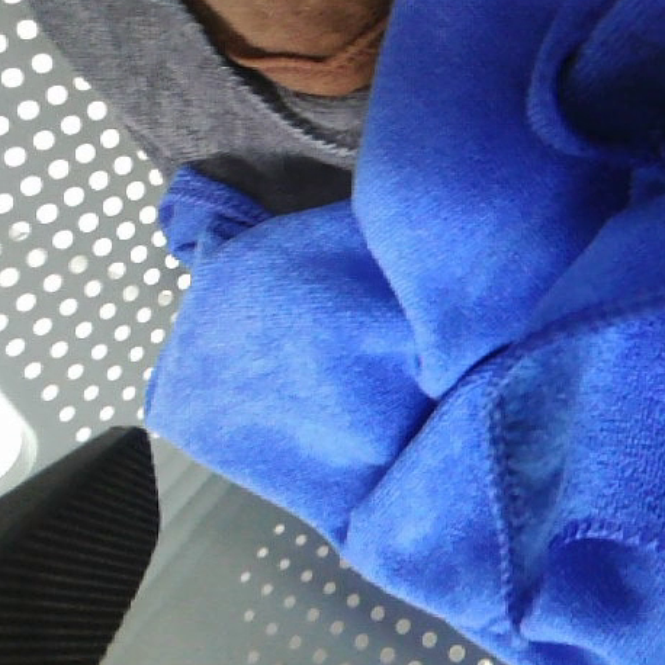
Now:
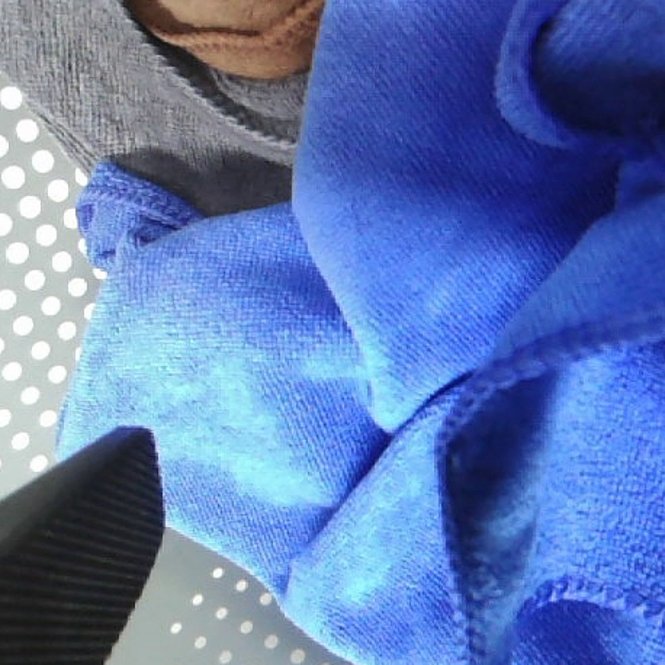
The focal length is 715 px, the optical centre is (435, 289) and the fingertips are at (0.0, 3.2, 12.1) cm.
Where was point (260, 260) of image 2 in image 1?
[324, 252]
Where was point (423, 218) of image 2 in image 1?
[465, 216]
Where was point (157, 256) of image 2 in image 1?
[237, 249]
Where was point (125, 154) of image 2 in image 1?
[201, 160]
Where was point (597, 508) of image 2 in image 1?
[615, 459]
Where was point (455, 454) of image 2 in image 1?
[497, 409]
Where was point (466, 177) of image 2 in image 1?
[502, 181]
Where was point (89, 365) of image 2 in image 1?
[178, 344]
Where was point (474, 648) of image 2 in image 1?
[514, 564]
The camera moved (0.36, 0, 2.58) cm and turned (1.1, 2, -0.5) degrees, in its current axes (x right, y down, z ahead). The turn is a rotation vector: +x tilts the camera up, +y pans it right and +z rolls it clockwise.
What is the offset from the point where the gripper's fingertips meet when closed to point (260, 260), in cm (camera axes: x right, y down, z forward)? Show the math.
In image 1: (324, 252)
Lens distortion: small
With the camera's turn undone = (324, 252) rotated by (-1.1, -2, 0.5) degrees = (299, 264)
Disparity in x = 299 - 260 = 39 px
Pixels from centre = 299 - 435 = -136 px
Depth = (focal length · move right - pixels from centre · move ahead) / disparity = (715 · 0.36 - (-136) · 2.58) / 39 = (257.4 - (-350.88)) / 39 = 608.28 / 39 = 15.6 cm
Right of the camera = (x - centre x) · depth / focal length = (260 - 435) · 15.6 / 715 = -3.8 cm
Down from the camera = (y - centre y) · depth / focal length = (260 - 289) · 15.6 / 715 = -0.6 cm
Offset = (right, down, depth) - fingertips = (-3.8, -0.6, 15.6) - (0.0, 3.2, 12.1) = (-3.8, -3.8, 3.5) cm
If I closed now, would that point be between the fingertips? no
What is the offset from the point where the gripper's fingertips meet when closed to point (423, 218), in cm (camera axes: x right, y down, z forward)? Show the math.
In image 1: (465, 216)
Lens distortion: small
With the camera's turn undone = (465, 216) rotated by (-1.1, -2, 0.5) degrees = (441, 230)
Disparity in x = 441 - 423 = 18 px
Pixels from centre = 441 - 435 = 6 px
Depth = (focal length · move right - pixels from centre · move ahead) / disparity = (715 · 0.36 - 6 · 2.58) / 18 = (257.4 - 15.48) / 18 = 241.92 / 18 = 13.4 cm
Right of the camera = (x - centre x) · depth / focal length = (423 - 435) · 13.4 / 715 = -0.2 cm
Down from the camera = (y - centre y) · depth / focal length = (218 - 289) · 13.4 / 715 = -1.3 cm
Offset = (right, down, depth) - fingertips = (-0.2, -1.3, 13.4) - (0.0, 3.2, 12.1) = (-0.2, -4.5, 1.3) cm
If I closed now, would that point be between the fingertips? no
